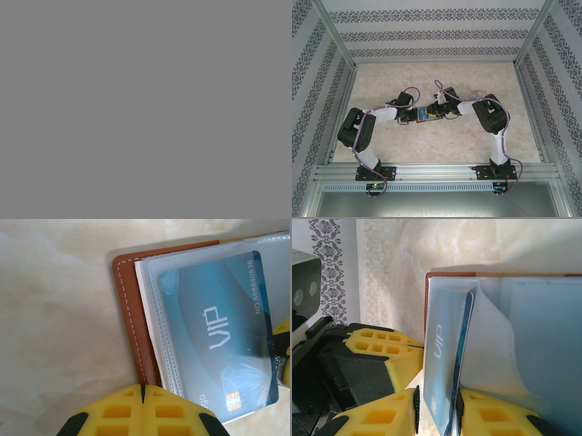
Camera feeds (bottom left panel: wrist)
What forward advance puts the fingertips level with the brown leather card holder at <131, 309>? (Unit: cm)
about 0.9 cm
